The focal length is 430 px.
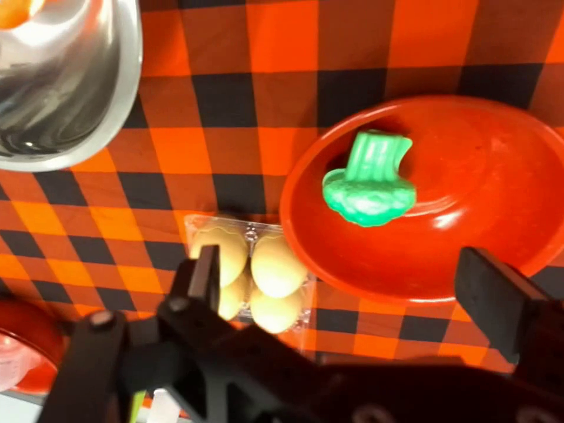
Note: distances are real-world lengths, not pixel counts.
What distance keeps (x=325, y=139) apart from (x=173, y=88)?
0.12 meters

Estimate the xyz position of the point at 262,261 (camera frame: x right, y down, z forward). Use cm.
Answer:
(-1.4, 3.6, 31.1)

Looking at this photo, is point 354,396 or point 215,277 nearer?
point 354,396

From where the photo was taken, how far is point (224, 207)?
1.141 feet

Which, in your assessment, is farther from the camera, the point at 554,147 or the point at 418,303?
the point at 418,303

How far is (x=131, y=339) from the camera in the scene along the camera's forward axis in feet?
0.34

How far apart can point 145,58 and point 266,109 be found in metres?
0.08

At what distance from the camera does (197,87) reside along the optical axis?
11.03 inches

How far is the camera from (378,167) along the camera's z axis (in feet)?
0.86

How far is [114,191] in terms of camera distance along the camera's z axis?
1.163 ft

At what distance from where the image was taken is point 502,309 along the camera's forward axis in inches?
5.44

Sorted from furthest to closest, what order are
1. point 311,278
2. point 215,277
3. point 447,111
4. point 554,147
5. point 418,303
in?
point 311,278 → point 418,303 → point 447,111 → point 554,147 → point 215,277

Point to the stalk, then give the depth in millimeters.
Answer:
(377,155), 263 millimeters

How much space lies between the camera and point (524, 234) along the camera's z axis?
27.0cm

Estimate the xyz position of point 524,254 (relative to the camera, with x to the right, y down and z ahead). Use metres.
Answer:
(0.145, 0.026, 0.268)

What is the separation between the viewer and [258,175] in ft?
1.05

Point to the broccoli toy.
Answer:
(368,180)

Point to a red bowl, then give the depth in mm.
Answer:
[501, 235], 284 mm

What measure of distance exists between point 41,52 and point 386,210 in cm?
22.4

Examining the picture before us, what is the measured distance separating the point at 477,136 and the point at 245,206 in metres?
0.17
